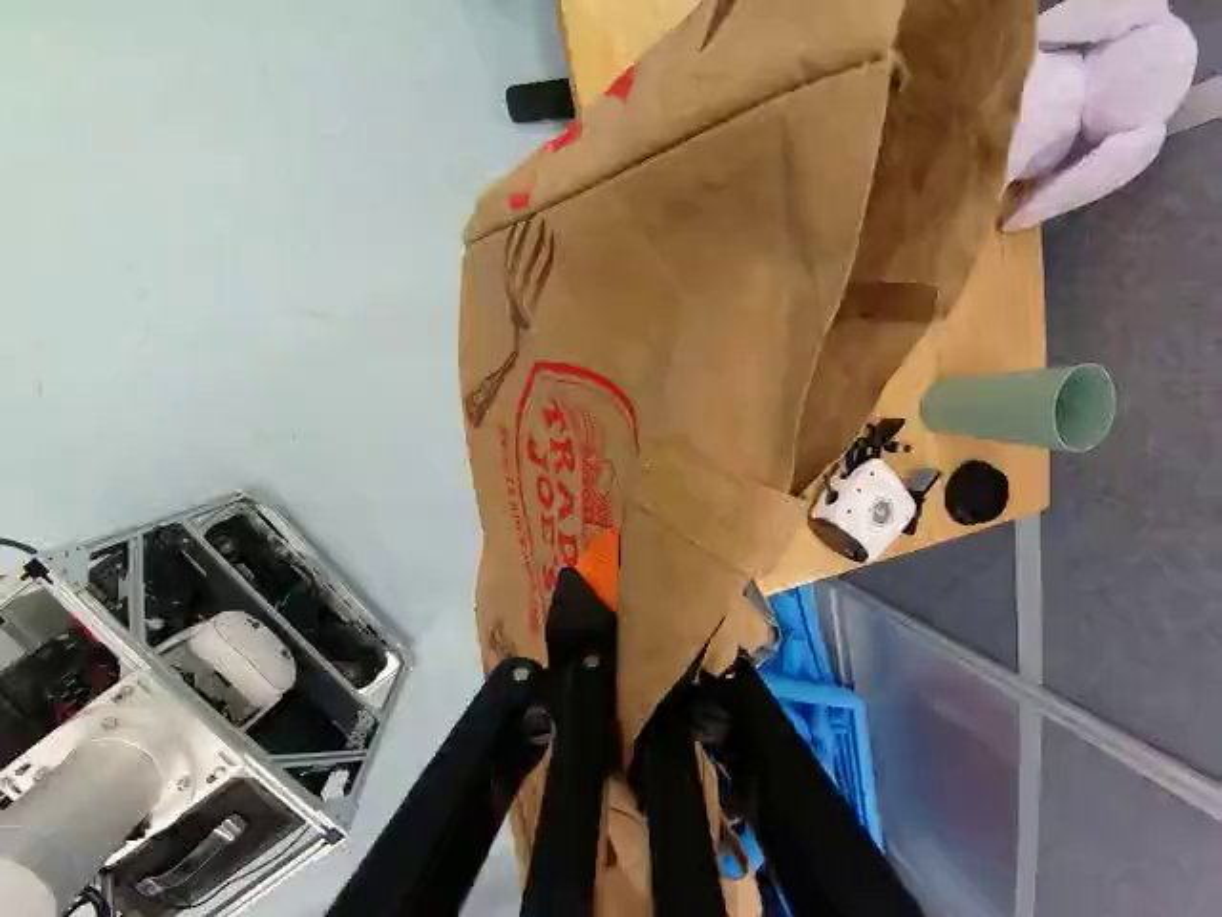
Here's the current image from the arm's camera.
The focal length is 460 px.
For the black disc, the width is 8.8 cm.
